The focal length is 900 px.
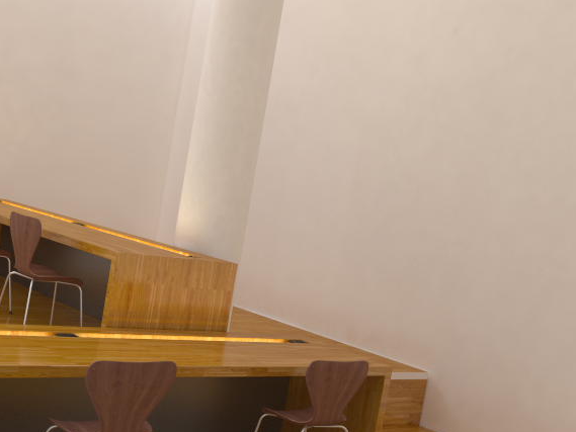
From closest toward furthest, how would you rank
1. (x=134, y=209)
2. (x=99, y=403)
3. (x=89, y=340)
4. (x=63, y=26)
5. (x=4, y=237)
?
(x=99, y=403), (x=89, y=340), (x=4, y=237), (x=63, y=26), (x=134, y=209)

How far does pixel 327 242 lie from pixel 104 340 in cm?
315

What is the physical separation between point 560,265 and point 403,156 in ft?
5.04

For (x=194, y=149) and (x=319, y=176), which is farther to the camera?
(x=319, y=176)

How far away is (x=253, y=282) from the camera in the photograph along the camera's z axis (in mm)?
7657

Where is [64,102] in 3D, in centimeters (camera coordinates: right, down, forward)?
(-201, -102, 810)

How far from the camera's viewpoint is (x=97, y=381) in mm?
3268

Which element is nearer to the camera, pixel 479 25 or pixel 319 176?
pixel 479 25

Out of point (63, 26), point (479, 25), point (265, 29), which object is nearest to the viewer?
point (265, 29)

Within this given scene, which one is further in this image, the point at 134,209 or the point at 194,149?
the point at 134,209

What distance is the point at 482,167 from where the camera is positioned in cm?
597

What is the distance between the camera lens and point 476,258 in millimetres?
5923

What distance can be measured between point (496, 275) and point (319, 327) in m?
1.70

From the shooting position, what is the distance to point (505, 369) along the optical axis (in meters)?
5.65

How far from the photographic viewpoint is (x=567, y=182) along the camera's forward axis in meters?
5.48

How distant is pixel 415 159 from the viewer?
21.1 ft

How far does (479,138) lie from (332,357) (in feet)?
6.94

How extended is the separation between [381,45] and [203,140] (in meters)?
2.05

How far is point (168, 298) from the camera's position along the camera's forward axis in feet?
15.4

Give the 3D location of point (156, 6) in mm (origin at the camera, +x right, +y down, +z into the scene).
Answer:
(-1248, -1985, 8576)

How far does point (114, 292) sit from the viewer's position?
448 centimetres

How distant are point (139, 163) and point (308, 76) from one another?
2.13m

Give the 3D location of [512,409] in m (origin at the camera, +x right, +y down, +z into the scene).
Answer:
(1.40, 1.21, 5.58)
